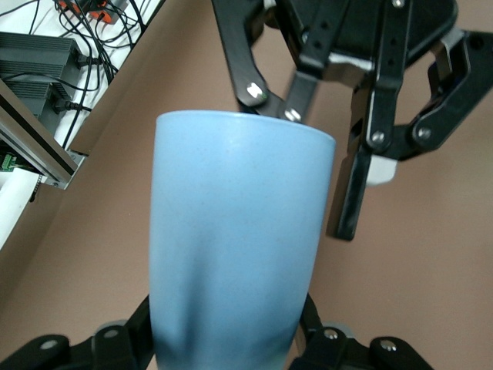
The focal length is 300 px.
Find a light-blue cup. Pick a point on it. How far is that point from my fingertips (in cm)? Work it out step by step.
Where the fingertips would meet: pixel (230, 301), depth ≈ 16.4 cm
Light-blue cup: pixel (240, 180), depth ≈ 9.5 cm
Forward = object depth - fingertip depth = 9.5 - 16.4 = -6.9 cm
Right of the fingertips ≈ 0.8 cm
Down from the fingertips ≈ -6.5 cm
Distance = √(forward² + right² + down²) = √((-6.9)² + 0.8² + (-6.5)²) = 9.5 cm
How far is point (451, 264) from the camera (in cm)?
54.5
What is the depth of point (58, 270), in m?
0.47
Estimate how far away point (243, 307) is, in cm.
10.5
